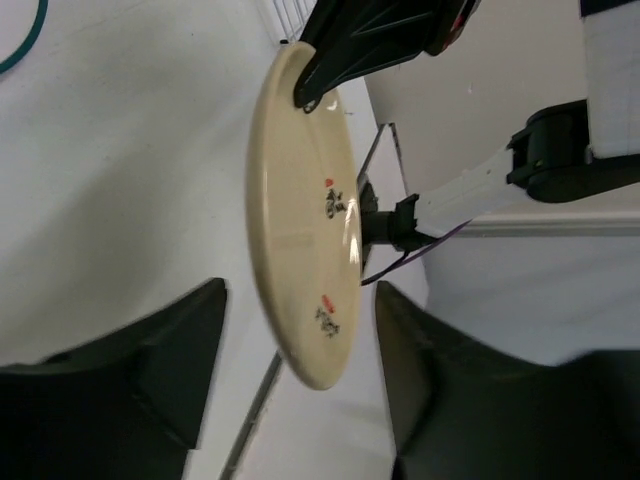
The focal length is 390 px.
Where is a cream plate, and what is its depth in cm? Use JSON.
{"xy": [303, 214], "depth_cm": 20.5}
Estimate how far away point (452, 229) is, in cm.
60.5
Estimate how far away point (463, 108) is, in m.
0.813
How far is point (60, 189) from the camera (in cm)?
26.7
